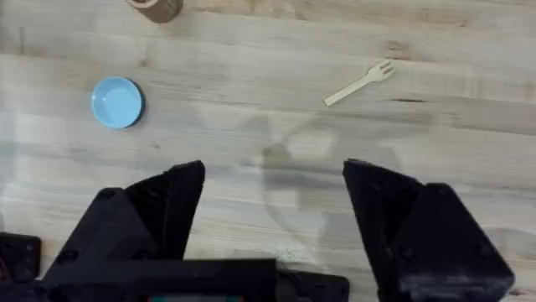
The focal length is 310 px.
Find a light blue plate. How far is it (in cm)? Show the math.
Position in the image: (115, 97)
Opposite edges: (91, 102), (141, 102)
Size in pixels = 141 − 91 = 50 px
Actual size ≈ 7.8 cm
Distance = focal length × actual size / size in pixels = 310 × 7.8 / 50 = 48.4 cm
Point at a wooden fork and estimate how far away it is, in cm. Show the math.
Position in the image: (380, 71)
Opposite edges: (325, 99), (393, 65)
Size in pixels = √((393 − 325)² + (99 − 65)²) = 76 px
Actual size ≈ 11.0 cm
Distance = focal length × actual size / size in pixels = 310 × 11.0 / 76 = 44.9 cm
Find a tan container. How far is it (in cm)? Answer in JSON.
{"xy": [164, 13], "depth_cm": 44.4}
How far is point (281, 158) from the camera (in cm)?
47.1
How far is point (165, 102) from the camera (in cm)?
47.6
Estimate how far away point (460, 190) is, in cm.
46.0
